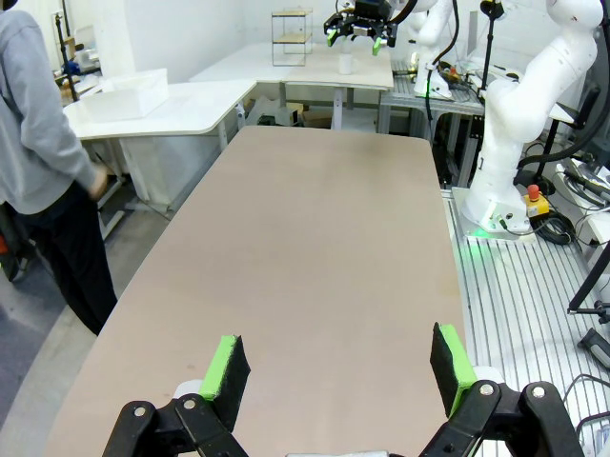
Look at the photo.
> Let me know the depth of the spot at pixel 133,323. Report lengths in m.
Around 0.529 meters.
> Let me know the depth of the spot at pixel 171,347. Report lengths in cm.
Around 49.7 centimeters.
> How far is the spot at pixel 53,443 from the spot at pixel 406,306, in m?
Around 0.615 meters.
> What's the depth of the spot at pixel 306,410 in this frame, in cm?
Around 42.5 centimeters.
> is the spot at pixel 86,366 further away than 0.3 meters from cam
Yes.
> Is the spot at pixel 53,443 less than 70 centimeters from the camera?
Yes.
